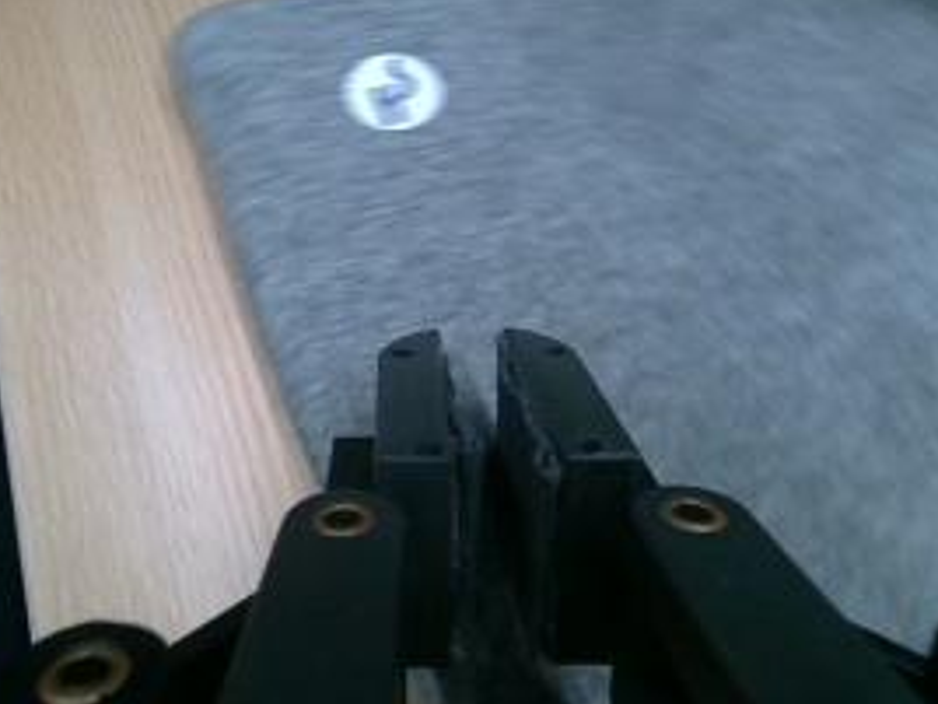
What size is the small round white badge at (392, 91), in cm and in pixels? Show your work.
Physical size ≈ 2.7 cm
Edges: (344, 91), (446, 91)
Size in the image = 446 - 344 = 102 px
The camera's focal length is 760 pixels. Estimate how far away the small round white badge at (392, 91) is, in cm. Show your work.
Depth = focal length × physical size / size in the image = 760 × 2.7 / 102 = 20.1 cm
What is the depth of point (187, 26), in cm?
20.7
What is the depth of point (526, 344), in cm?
10.8
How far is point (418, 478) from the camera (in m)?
0.079
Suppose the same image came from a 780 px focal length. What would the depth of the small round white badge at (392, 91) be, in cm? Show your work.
Depth = focal length × physical size / size in the image = 780 × 2.7 / 102 = 20.6 cm
